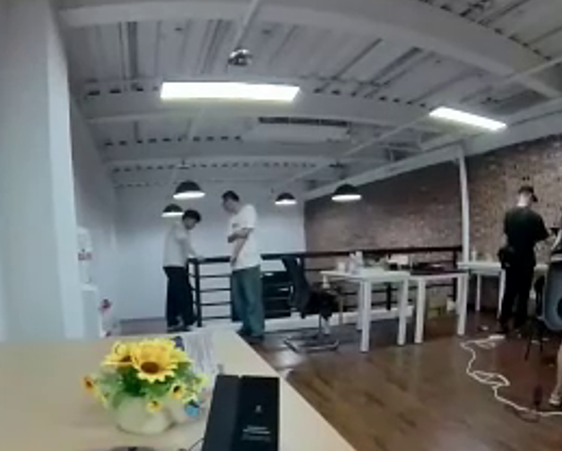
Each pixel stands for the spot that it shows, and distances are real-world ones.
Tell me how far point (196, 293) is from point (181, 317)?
0.430m

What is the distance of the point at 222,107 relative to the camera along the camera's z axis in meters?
3.946

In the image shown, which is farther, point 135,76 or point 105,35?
point 135,76

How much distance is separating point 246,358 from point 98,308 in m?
1.656

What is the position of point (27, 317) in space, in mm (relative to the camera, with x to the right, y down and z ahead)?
(-1165, 413, 1163)

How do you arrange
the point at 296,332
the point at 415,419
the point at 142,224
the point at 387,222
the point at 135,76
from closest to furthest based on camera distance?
1. the point at 415,419
2. the point at 135,76
3. the point at 296,332
4. the point at 142,224
5. the point at 387,222

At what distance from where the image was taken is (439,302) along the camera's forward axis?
199.80 inches

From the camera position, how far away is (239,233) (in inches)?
147.67

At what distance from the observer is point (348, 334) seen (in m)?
3.935

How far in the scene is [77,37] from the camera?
89.34 inches

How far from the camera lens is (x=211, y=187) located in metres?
5.395

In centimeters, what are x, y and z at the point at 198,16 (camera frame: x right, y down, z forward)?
(-42.8, -139.6, 202.3)

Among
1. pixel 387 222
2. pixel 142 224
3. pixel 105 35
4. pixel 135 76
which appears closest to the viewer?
pixel 105 35

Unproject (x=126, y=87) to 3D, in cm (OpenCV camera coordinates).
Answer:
(-158.5, -162.6, 334.7)

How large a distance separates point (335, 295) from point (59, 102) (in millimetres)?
2948

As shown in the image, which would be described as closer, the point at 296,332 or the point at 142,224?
the point at 296,332

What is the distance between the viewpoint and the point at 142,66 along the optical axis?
302.8 centimetres

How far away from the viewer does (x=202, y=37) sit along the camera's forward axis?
9.260 feet

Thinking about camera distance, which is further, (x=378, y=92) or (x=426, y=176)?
(x=426, y=176)

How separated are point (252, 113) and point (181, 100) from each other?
883 millimetres

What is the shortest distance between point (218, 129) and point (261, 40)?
6.968ft

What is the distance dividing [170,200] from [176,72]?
7.499ft

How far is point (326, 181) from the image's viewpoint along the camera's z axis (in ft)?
19.920
